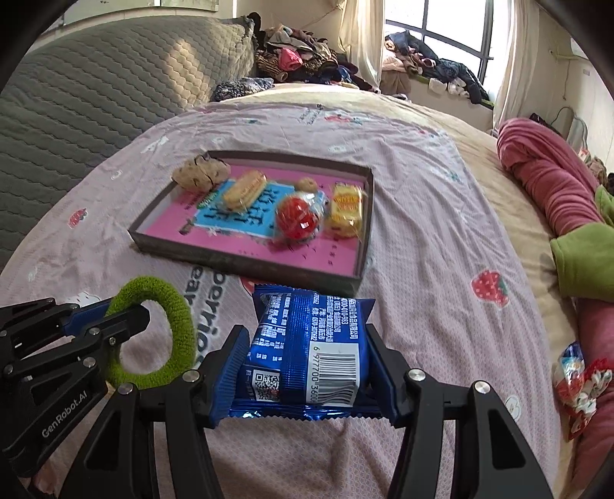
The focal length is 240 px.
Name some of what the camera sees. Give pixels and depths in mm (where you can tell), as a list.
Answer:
- green ring [180,326]
- blue snack packet [307,346]: 98 mm
- grey quilted headboard [96,88]

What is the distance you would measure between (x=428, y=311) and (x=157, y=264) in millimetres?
320

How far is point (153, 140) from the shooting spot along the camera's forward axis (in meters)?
0.500

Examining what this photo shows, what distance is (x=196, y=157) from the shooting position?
314mm

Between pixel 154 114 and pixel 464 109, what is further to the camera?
pixel 464 109

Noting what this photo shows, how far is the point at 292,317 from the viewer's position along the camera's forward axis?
10.9cm

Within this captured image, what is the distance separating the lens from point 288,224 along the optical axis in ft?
0.803

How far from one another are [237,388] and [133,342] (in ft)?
0.559

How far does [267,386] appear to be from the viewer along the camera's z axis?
0.285ft

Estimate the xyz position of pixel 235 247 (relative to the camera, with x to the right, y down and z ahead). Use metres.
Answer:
(-0.082, -0.025, 0.271)

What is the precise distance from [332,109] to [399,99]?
805 millimetres

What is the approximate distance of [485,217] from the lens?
332 mm

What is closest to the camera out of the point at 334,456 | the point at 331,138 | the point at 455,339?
the point at 334,456

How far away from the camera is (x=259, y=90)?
99.4 centimetres

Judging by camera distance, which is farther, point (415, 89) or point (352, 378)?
point (415, 89)

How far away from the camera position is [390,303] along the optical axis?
226 mm

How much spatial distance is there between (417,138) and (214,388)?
2.326 ft

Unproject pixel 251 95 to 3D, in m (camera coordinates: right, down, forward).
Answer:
(-0.263, -0.863, 0.924)
